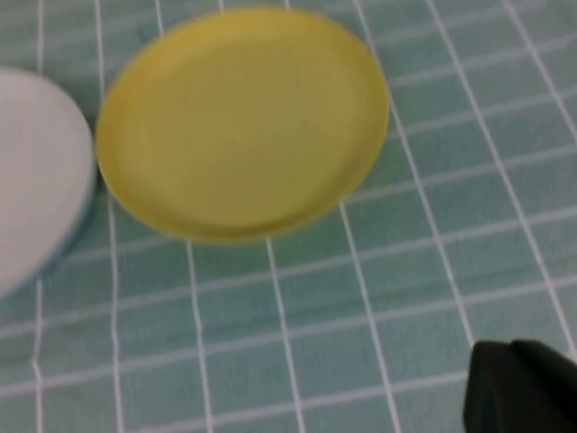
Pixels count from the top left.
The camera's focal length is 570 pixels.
<question>Camera distance of the surface at (152, 302)? No need to be exact.</question>
<answer>13 inches</answer>
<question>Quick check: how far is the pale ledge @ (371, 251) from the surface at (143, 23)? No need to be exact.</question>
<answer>I can't tell, because I don't see any pale ledge.</answer>
<question>Find a white plate. Give the pixel, then the depth in inches.</question>
<answer>(27, 169), 15 inches</answer>
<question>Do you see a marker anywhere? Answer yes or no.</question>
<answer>no</answer>
<question>Where along the depth axis is the yellow plate @ (244, 122), counting from the camera? No need to be exact.</question>
<answer>15 inches</answer>
